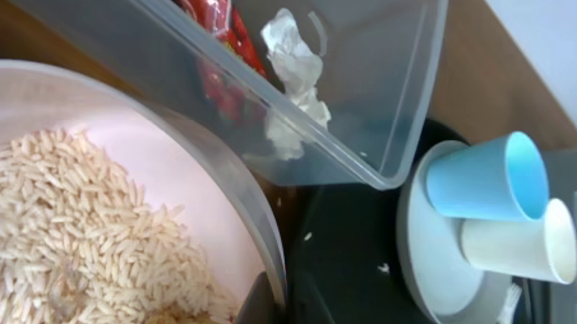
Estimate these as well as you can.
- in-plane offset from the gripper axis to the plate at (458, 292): right by 6.6 inches / down by 9.3 inches
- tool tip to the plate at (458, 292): 14.6 inches
